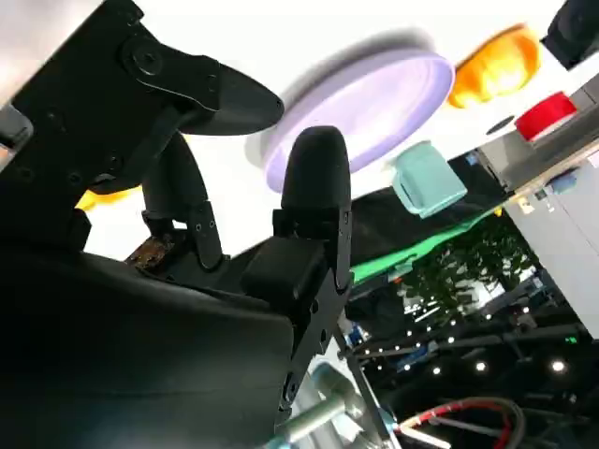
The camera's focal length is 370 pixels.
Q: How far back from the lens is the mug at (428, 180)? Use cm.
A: around 52.4 cm
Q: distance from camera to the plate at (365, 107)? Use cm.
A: around 34.5 cm
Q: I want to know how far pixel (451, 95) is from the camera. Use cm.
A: around 37.8 cm
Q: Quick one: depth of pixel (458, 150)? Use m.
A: around 0.696 m
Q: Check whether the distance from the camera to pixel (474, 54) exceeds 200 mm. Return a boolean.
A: true
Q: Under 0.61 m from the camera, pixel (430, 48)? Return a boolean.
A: true
